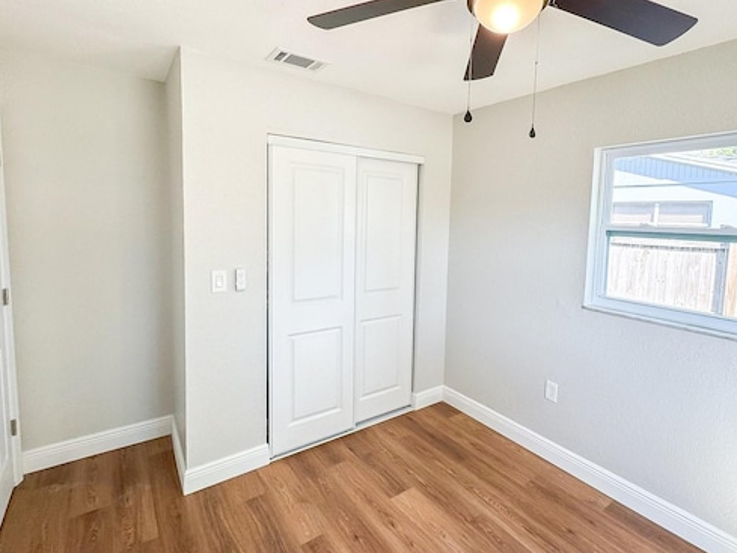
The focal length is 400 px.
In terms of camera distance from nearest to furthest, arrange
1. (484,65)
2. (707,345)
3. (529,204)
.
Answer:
(484,65) → (707,345) → (529,204)

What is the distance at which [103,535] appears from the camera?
2.13m

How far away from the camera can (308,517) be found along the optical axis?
7.18 ft

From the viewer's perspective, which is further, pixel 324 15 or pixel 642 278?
pixel 642 278

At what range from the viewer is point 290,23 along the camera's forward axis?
1743 mm

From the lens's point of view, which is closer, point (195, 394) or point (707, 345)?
point (707, 345)

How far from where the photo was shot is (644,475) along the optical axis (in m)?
2.07

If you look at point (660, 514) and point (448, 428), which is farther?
point (448, 428)

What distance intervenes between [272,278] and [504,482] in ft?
6.06

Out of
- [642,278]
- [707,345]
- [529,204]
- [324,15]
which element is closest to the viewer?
[324,15]

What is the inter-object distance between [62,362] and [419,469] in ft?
7.36

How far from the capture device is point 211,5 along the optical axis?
5.37 ft

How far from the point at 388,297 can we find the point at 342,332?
1.44 feet

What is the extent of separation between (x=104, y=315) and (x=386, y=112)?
2.25 meters

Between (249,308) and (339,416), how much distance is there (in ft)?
3.44

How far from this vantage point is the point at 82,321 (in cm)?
266

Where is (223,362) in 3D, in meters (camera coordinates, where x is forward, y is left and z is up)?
(2.43, 0.80, -0.48)

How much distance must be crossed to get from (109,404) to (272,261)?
142cm

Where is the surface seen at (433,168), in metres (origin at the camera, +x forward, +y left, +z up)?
(3.06, -0.52, 0.86)

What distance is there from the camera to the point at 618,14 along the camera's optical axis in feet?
3.56

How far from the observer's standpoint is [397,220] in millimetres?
2982

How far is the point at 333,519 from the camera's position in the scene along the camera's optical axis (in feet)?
7.12

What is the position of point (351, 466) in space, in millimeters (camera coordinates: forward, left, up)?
(2601, 82, -1169)
